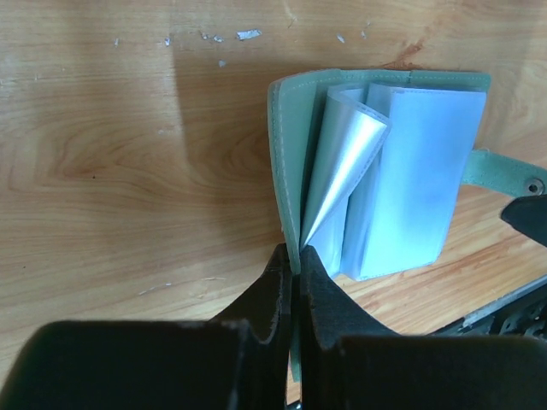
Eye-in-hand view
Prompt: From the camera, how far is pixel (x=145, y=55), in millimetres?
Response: Roughly 115 millimetres

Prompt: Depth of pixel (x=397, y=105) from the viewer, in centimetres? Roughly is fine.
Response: Roughly 14 centimetres

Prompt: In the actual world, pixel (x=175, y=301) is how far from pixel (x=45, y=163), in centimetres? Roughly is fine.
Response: Roughly 7 centimetres

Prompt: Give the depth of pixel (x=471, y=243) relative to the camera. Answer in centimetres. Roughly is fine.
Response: Roughly 25 centimetres

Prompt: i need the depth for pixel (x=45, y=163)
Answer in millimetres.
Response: Roughly 115 millimetres

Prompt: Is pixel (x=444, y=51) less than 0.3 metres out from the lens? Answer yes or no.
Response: Yes

